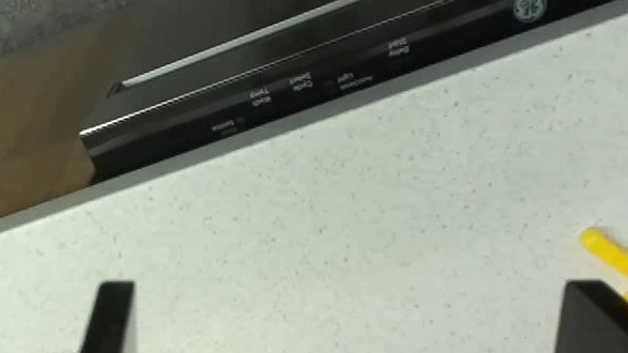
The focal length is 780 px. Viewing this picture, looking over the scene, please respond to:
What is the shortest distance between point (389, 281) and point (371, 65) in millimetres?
149

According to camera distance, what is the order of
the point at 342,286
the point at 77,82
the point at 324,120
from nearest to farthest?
the point at 324,120 < the point at 342,286 < the point at 77,82

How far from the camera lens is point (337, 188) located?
1.699ft

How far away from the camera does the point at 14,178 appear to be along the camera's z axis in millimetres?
614

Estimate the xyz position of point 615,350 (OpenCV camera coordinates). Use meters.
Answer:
(0.052, 0.031, 0.146)

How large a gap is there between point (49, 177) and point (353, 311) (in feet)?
0.826

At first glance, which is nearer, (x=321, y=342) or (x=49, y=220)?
(x=49, y=220)

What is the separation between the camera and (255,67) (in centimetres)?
55.2

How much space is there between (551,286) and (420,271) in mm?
90

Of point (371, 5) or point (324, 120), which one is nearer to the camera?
point (324, 120)

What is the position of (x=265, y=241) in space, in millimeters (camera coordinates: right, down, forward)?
(-33, 44, 529)

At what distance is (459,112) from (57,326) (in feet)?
1.027

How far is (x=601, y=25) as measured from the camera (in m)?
0.489

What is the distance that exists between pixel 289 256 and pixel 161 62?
9.22 inches

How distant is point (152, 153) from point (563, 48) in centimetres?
27.5

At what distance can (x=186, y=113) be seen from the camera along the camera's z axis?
0.552 metres

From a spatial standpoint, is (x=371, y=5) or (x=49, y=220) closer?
(x=49, y=220)

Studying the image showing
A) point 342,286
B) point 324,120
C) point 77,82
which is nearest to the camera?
point 324,120

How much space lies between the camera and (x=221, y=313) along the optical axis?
21.75 inches

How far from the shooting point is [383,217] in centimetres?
53.1

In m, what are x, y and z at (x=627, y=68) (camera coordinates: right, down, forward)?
(0.182, -0.063, 0.503)

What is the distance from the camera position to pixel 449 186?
1.724 ft

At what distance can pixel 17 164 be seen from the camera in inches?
25.44
